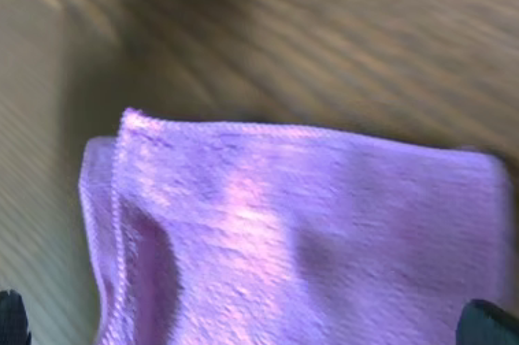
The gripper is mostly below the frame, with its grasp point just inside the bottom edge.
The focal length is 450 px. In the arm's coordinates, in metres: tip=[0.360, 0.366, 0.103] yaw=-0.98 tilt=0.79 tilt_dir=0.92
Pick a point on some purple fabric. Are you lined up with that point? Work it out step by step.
Purple fabric: at (299, 244)
Where the gripper would land if lowered straight down: (302, 324)
Gap right in the image ≈ 0.002 m
Gap up in the image ≈ 0.029 m
Image right, in the arm's axes = (cos(yaw), sin(yaw)) = (cos(-0.98), sin(-0.98)) = (0.557, -0.830)
Image up, in the arm's axes = (-sin(yaw), cos(yaw)) = (0.830, 0.557)
Move = gap right × image right + gap up × image up = 0.002 × (0.557, -0.830) + 0.029 × (0.830, 0.557) = (0.025, 0.014) m
Target = tip + move = (0.360, 0.366) + (0.025, 0.014) = (0.385, 0.380) m
Distance to move = √(0.025² + 0.014²) = 0.029 m
Lined up (within 0.02 m)? 0.029 ≥ 0.02, so no
